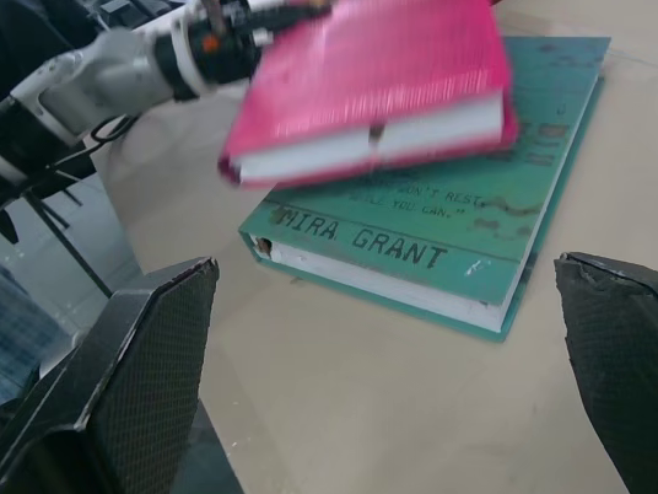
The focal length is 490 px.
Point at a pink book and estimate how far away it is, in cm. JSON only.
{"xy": [393, 80], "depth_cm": 26.5}
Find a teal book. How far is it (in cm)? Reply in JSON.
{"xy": [437, 242], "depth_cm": 25.1}
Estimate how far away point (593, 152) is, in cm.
29.2
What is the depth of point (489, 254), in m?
0.235
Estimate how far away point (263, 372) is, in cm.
25.6
